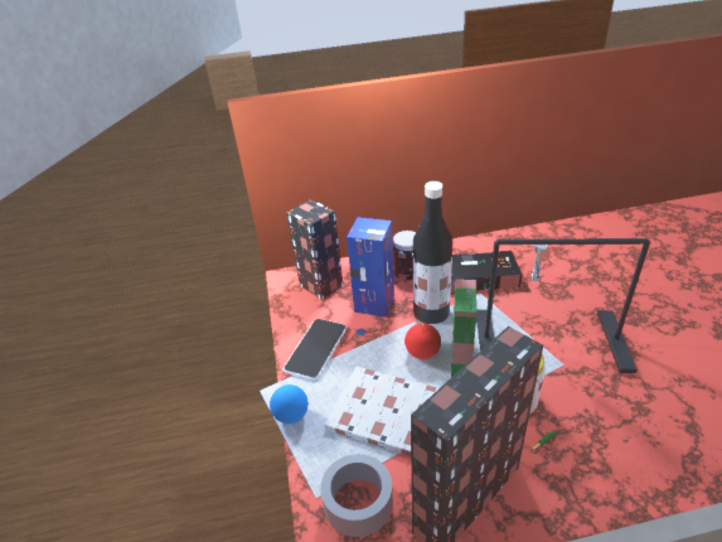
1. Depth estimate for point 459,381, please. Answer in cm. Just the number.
64.0
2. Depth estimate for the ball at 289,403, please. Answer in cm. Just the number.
90.4
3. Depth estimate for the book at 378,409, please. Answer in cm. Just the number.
93.9
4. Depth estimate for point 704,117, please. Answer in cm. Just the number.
146.8
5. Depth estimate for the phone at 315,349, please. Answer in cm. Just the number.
106.9
